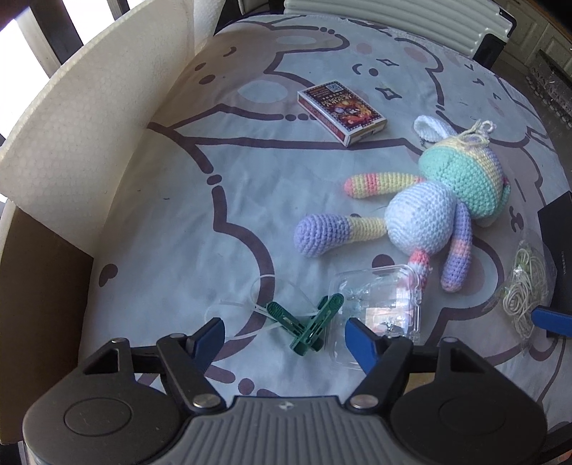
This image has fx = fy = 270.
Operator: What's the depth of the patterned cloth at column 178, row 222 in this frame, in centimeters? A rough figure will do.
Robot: Approx. 22 cm.
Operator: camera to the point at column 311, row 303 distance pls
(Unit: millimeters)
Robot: Approx. 198 mm.
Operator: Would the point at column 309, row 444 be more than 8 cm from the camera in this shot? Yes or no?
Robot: No.
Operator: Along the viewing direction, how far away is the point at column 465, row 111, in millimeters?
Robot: Approx. 302 mm.
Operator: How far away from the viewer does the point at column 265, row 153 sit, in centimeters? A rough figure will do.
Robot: Approx. 25 cm.
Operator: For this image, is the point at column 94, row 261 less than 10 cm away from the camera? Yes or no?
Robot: No.
